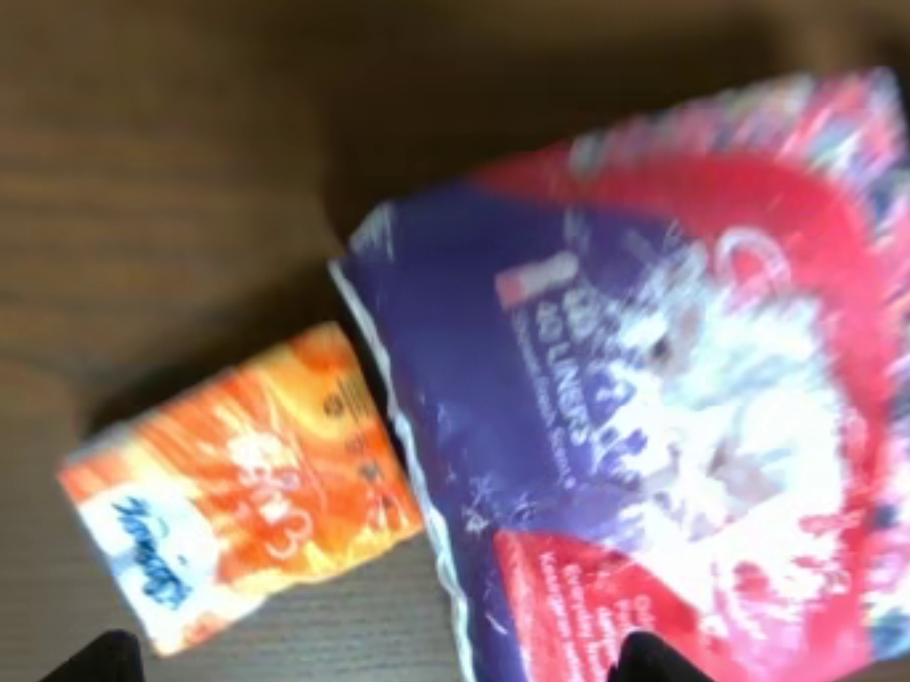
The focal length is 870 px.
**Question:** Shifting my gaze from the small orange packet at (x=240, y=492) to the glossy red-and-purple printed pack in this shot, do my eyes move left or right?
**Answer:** right

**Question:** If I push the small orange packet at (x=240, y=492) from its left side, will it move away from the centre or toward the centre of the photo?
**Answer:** toward the centre

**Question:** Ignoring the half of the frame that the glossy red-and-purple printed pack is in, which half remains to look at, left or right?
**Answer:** left

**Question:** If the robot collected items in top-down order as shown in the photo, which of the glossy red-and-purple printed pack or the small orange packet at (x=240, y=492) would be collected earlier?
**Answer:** the glossy red-and-purple printed pack

